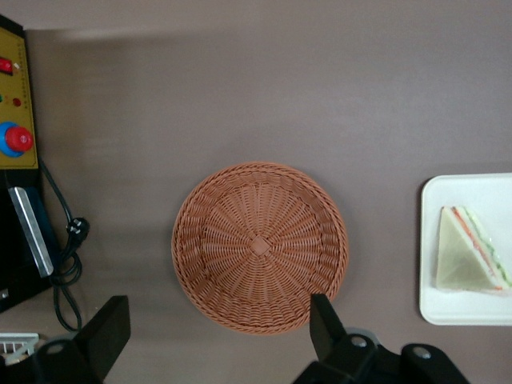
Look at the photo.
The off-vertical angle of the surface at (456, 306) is 90°.
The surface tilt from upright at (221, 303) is 34°.
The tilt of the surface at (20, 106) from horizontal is 90°.
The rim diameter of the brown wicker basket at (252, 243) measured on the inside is 275 millimeters.
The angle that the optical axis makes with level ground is 83°.
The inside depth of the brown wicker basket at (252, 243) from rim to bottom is 45 millimeters.
